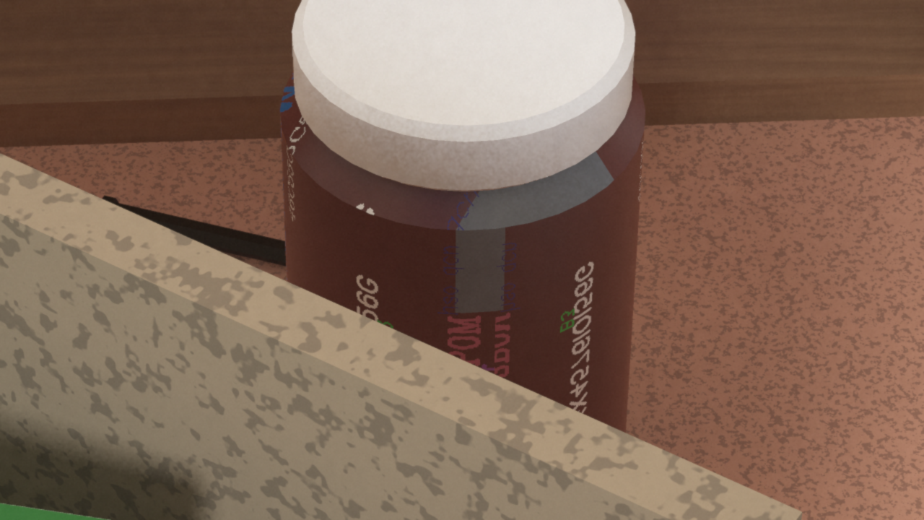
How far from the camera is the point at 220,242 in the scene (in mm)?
689

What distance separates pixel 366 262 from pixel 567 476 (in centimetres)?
23.3

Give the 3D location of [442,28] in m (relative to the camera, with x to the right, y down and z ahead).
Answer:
(-0.003, -0.041, 0.565)

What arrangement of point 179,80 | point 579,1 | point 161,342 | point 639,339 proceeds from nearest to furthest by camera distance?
point 161,342 → point 579,1 → point 639,339 → point 179,80

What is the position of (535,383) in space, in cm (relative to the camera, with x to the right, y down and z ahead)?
(1.4, 2.3, 58.4)

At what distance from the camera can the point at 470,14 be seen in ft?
1.864

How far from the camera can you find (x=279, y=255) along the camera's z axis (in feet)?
2.250

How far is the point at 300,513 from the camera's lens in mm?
368

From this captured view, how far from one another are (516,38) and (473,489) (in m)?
0.226

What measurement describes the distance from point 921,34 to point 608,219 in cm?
18.5

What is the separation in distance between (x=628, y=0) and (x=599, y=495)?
415 millimetres

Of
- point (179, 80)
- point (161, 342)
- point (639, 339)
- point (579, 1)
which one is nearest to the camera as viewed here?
point (161, 342)

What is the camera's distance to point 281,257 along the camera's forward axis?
27.00 inches

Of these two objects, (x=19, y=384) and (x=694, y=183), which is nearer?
(x=19, y=384)

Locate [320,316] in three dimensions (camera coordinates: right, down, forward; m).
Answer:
(-0.016, 0.006, 0.354)

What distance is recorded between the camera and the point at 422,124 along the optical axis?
54.6 centimetres

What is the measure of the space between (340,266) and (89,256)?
21.1cm

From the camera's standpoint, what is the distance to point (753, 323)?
2.218ft

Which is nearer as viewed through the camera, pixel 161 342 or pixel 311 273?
pixel 161 342

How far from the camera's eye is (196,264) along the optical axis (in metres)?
0.360

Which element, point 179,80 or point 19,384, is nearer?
point 19,384

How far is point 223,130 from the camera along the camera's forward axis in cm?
71.8
